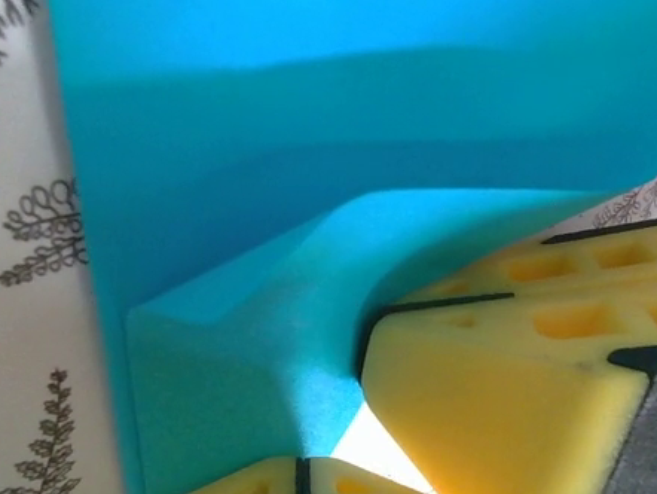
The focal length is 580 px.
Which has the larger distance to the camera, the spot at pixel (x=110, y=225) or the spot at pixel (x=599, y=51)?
Between the spot at pixel (x=599, y=51) and the spot at pixel (x=110, y=225), the one that lies farther from the camera is the spot at pixel (x=599, y=51).
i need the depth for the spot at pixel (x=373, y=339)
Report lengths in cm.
The distance from the camera to the spot at pixel (x=373, y=339) is 8.9 cm.
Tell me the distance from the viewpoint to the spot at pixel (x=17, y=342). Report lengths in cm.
From the lens, the spot at pixel (x=17, y=342) is about 6.0 cm away.
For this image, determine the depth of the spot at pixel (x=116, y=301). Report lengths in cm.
The spot at pixel (x=116, y=301) is at a depth of 6.5 cm.
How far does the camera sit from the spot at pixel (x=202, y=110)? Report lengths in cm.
From the lens, the spot at pixel (x=202, y=110) is about 6.4 cm away.
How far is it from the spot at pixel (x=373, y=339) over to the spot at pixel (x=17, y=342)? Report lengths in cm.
A string stretched from the spot at pixel (x=373, y=339) to the spot at pixel (x=17, y=342) would measure 5.0 cm.
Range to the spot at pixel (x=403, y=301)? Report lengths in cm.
In this image, the depth of the spot at pixel (x=403, y=301) is roughly 9.2 cm.
